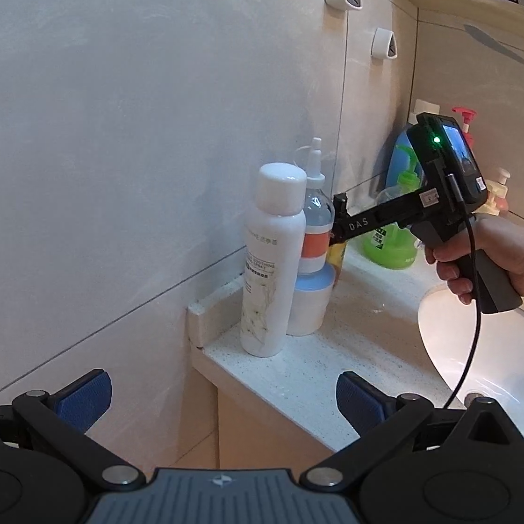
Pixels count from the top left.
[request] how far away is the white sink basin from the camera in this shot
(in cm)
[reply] 42.1 centimetres
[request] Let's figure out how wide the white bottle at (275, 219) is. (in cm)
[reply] 4.1 centimetres
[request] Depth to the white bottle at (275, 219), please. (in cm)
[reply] 24.1 centimetres
